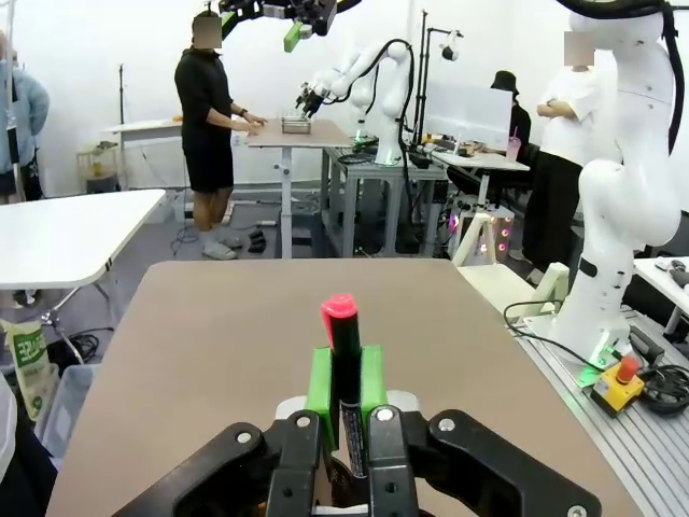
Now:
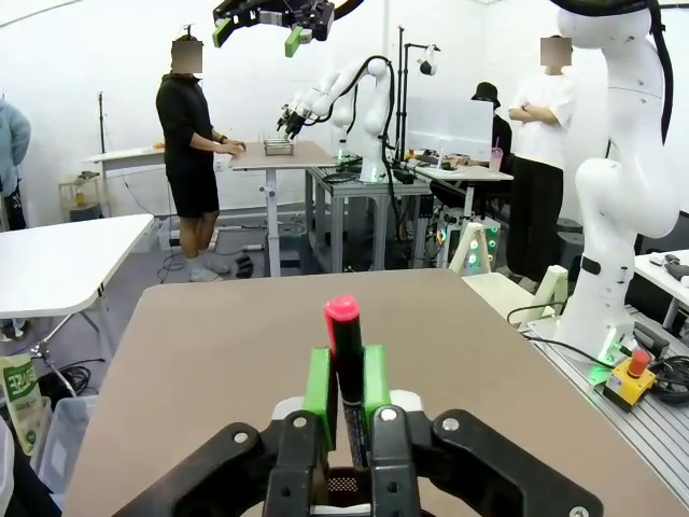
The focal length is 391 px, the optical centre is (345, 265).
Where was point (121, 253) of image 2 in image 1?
[130, 228]
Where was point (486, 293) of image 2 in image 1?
[485, 286]
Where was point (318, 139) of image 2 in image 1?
[336, 118]
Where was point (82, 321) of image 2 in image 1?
[93, 290]
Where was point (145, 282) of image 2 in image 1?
[157, 255]
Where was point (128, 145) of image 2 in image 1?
[147, 117]
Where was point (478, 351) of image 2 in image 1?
[463, 346]
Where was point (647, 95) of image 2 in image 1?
[655, 101]
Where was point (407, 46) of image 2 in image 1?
[430, 31]
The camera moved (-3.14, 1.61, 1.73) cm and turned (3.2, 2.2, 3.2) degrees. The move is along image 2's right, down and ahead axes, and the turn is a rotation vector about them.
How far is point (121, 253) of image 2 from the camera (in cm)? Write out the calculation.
Match in image 1: (130, 228)
Lens distortion: too large to triangulate
Depth ~ 79.9 cm
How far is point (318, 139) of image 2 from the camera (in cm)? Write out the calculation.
Match in image 1: (336, 118)
Lens distortion: too large to triangulate
Depth ~ 360.2 cm
